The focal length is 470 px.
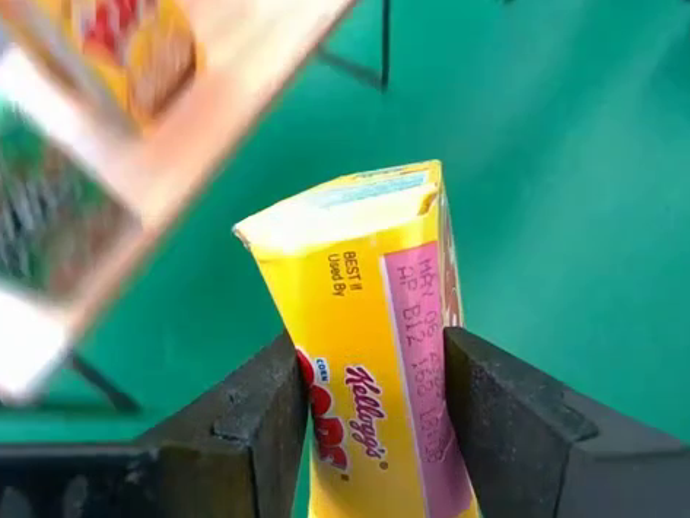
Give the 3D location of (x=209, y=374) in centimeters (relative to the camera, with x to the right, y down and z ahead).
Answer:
(-11.9, 10.1, 41.0)

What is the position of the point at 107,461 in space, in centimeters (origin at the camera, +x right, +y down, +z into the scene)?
(-1.8, 1.5, 3.5)

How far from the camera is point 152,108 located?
0.318m

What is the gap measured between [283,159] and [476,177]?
189 mm

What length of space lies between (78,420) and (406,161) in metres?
0.382

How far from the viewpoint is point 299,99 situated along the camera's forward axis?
0.495 meters

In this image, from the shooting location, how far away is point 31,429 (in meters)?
0.399

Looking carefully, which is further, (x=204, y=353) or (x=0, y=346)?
(x=204, y=353)

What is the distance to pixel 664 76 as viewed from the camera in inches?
19.25

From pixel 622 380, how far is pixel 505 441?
390 mm

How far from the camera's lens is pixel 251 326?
422 mm

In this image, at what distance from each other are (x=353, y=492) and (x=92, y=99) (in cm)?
32.9

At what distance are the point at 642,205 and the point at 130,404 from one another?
19.66 inches

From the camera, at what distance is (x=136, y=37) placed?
0.278 m

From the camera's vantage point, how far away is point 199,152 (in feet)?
1.024

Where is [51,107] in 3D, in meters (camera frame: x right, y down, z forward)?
(-0.207, -0.107, 0.326)

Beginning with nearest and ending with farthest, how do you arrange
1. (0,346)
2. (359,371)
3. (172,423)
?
(172,423), (359,371), (0,346)

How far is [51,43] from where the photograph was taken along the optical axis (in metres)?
0.265

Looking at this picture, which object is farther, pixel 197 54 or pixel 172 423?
pixel 197 54

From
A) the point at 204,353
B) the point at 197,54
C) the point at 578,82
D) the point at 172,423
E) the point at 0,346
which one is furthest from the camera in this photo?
the point at 578,82

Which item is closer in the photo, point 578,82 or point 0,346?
point 0,346

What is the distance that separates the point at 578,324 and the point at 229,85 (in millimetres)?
345

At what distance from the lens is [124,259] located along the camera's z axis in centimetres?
29.2
